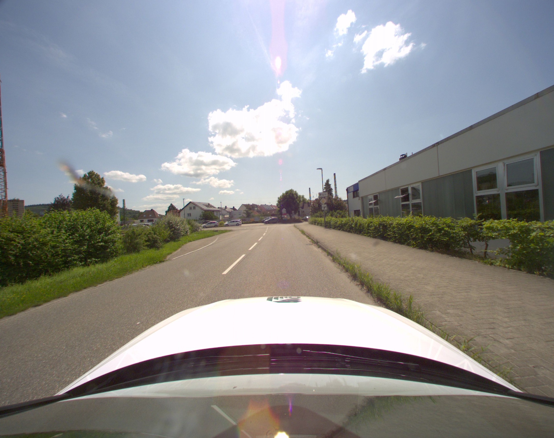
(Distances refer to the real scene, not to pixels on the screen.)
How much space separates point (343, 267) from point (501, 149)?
6607mm

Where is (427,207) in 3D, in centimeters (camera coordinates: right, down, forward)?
(758, -53, 1070)

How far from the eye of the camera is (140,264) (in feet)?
28.7

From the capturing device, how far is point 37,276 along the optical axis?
709cm

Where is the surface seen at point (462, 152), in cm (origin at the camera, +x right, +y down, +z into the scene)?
(725, -259, 828)

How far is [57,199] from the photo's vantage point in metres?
75.4

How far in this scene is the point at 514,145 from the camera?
253 inches

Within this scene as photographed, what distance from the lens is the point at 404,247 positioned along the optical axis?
24.7ft

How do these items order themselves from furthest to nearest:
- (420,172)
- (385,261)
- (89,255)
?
(420,172) → (89,255) → (385,261)

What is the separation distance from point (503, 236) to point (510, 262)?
1.77ft

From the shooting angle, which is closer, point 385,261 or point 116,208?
point 385,261

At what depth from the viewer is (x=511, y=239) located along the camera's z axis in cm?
430

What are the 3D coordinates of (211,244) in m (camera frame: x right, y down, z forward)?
(-5.06, 1.95, 15.04)

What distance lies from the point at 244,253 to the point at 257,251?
0.62 metres

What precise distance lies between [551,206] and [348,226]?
32.0 feet

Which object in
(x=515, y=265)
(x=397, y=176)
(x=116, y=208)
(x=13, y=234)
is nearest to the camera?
(x=515, y=265)

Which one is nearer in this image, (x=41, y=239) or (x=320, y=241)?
(x=41, y=239)

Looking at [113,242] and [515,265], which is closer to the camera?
[515,265]

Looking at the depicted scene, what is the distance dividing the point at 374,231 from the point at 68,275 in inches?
499

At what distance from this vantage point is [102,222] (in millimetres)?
9948

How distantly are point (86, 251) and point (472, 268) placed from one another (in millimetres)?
13788

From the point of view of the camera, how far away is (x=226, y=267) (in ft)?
21.7

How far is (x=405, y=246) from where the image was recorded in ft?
25.0
